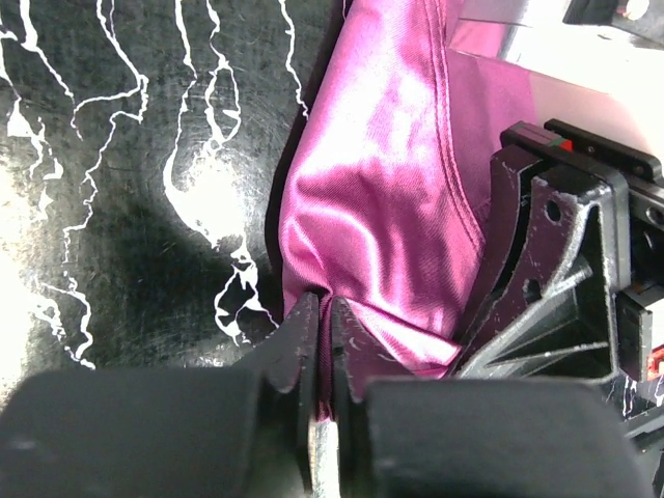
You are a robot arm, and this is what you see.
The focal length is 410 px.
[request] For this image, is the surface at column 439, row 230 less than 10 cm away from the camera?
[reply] no
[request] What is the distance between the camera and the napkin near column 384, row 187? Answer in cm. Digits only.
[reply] 16.3
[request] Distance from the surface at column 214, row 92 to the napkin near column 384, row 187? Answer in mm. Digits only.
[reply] 72
